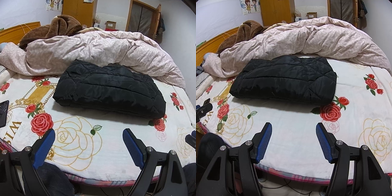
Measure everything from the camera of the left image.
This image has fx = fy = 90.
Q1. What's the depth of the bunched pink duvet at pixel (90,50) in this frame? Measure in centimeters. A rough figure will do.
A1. approximately 50 cm

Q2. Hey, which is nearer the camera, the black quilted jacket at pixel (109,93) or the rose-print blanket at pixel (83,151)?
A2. the rose-print blanket

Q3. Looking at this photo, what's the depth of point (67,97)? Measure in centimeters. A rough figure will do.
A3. approximately 31 cm

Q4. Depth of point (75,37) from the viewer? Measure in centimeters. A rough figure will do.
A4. approximately 48 cm

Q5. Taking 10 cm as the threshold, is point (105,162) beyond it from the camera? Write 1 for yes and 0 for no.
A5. 1

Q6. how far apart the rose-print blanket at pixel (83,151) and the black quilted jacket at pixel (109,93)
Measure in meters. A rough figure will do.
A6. approximately 0.21 m

